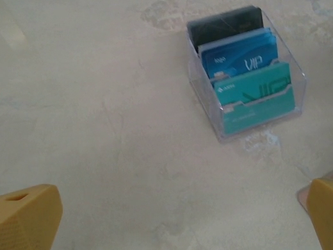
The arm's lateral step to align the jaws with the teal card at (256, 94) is 8.1 centimeters right.
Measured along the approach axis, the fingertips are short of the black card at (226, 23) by 22.1 centimeters.
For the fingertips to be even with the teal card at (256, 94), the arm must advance 17.6 centimeters.
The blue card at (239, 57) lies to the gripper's right.
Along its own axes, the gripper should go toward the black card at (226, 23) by 5.0 centimeters right and 2.7 centimeters up.
